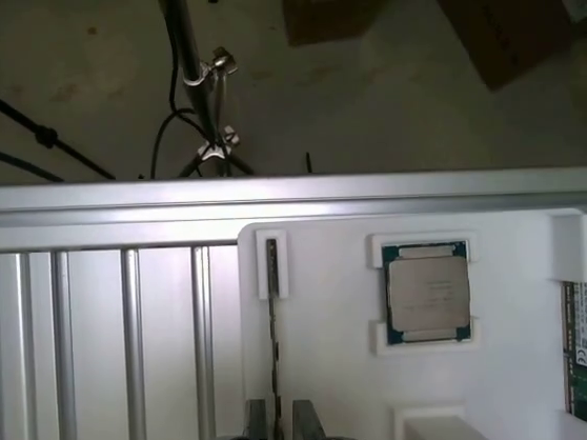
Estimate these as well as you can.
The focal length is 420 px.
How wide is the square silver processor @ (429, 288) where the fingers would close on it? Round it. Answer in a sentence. The square silver processor @ (429, 288) is roughly 0.04 m across.
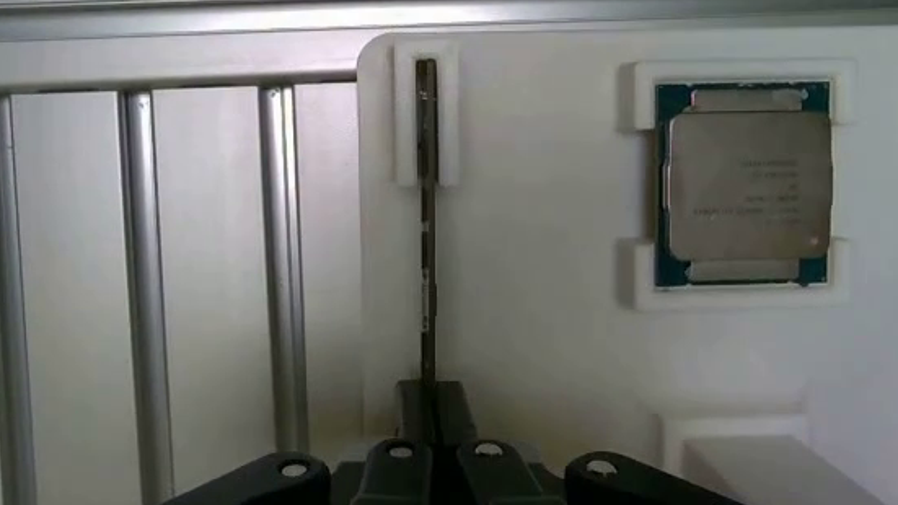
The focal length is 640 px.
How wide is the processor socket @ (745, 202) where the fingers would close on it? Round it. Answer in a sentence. The processor socket @ (745, 202) is roughly 0.04 m across.
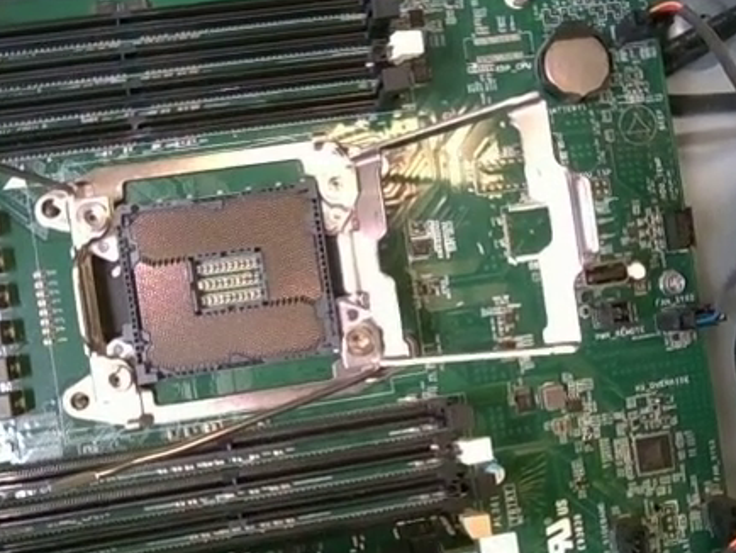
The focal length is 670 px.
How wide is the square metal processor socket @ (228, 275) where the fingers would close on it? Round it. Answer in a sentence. The square metal processor socket @ (228, 275) is roughly 0.06 m across.
